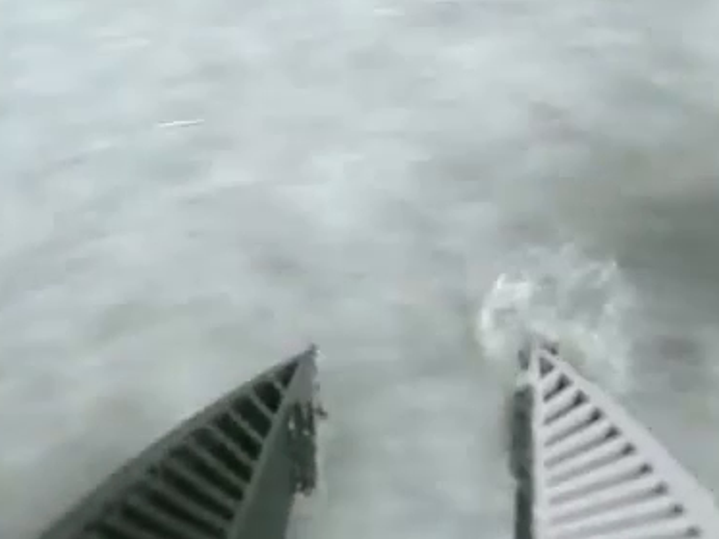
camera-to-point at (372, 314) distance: 7.7 in.
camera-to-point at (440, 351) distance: 7.4 in.
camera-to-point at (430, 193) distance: 8.1 in.
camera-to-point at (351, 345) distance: 7.6 in.
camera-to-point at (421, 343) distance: 7.5 in.
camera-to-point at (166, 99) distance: 9.2 in.
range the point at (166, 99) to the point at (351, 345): 3.6 in.
